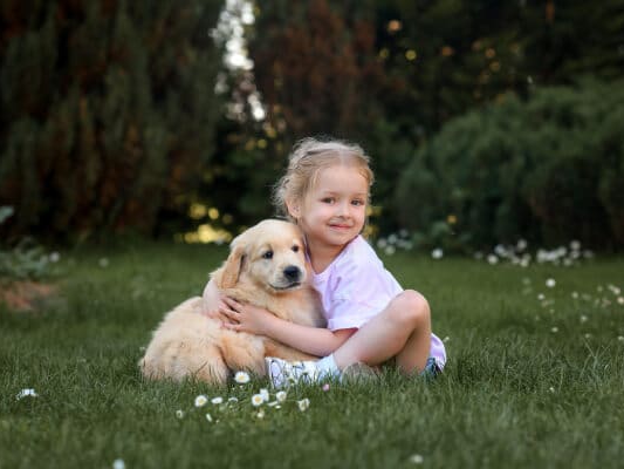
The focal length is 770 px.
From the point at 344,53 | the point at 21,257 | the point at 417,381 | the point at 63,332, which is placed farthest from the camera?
the point at 344,53

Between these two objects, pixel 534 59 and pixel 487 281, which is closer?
pixel 487 281

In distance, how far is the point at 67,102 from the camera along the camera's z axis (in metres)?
8.13

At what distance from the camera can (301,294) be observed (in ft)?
11.8

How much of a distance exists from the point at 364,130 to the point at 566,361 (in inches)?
323

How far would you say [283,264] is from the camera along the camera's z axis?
11.0 ft

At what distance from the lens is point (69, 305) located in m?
5.84

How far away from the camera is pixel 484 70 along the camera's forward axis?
488 inches

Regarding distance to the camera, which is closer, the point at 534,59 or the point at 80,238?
the point at 80,238

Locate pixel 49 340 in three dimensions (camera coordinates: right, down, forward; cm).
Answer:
(-163, 66, 475)

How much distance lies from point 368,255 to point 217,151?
8224mm

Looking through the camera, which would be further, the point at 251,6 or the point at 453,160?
the point at 251,6

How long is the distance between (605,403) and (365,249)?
4.02ft

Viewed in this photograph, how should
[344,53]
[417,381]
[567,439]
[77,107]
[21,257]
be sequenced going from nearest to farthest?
[567,439] < [417,381] < [21,257] < [77,107] < [344,53]

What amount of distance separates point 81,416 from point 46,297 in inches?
134

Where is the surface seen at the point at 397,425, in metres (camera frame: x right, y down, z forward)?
(0.29, 0.63, 2.56)

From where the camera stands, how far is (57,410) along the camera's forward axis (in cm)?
291

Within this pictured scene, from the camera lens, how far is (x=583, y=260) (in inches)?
302

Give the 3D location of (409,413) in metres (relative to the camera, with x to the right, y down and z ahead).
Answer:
(0.34, 0.62, 2.66)

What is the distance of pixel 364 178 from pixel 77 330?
2553 mm

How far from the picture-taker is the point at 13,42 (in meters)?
7.90

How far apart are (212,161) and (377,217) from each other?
104 inches

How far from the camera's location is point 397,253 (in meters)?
9.08
